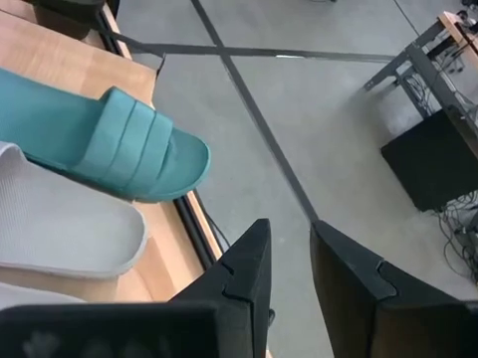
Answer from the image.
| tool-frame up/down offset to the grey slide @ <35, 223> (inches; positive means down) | 3 |
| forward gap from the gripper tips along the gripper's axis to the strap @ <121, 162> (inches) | 8 |
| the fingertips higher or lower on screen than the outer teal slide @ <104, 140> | lower |
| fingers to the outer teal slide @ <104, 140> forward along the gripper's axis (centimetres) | 20 |
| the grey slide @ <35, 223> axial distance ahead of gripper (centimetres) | 15 |
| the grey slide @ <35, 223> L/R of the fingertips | left |
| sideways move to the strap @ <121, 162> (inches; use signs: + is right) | -6 |
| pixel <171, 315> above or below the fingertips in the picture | below |
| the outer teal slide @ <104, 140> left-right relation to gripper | left |
